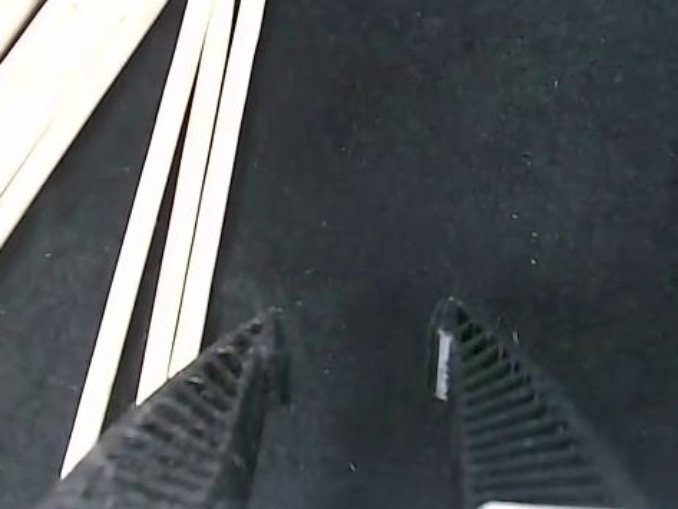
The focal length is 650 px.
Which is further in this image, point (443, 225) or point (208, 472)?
point (443, 225)

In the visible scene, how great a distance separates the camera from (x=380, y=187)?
0.16m

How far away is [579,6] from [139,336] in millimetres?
137

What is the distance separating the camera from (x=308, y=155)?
0.16 meters

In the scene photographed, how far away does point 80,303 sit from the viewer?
15.4 centimetres

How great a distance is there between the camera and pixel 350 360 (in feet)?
0.51

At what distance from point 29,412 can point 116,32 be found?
9.1 cm

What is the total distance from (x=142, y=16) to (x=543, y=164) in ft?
0.34

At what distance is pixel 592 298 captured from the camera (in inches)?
6.30

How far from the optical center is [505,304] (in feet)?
0.52

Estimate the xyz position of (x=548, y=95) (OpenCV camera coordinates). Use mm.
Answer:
(53, -40, 164)

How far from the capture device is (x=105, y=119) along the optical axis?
0.16m

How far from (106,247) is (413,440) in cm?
8.6

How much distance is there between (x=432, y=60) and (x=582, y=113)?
4.0cm

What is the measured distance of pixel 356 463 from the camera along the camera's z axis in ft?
0.51

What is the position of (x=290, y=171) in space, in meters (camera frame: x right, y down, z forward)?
(-0.012, -0.020, 0.159)

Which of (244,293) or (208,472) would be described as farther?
(244,293)

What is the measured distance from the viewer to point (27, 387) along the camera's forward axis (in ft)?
0.50

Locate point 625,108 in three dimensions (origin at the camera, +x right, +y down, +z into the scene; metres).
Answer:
(0.072, -0.037, 0.164)
